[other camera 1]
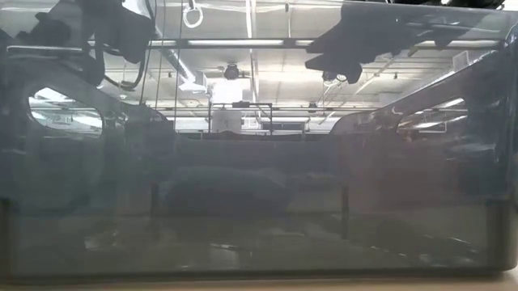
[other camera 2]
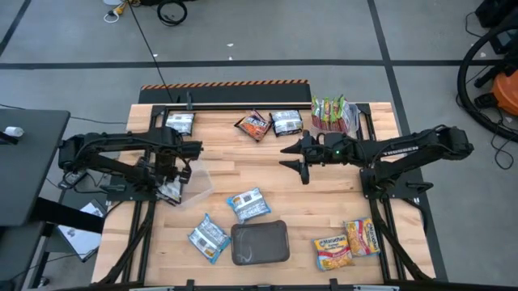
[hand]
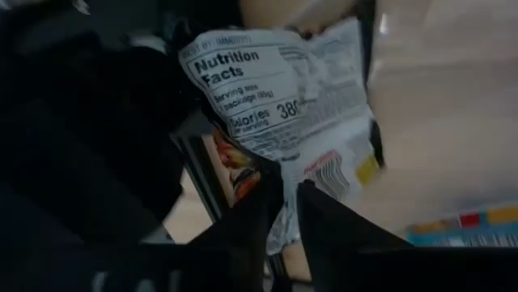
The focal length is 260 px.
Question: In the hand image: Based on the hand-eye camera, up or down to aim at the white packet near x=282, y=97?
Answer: up

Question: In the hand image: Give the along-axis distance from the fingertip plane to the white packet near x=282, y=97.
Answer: about 0.012 meters

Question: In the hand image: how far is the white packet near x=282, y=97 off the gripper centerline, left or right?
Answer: left: 0.001 meters

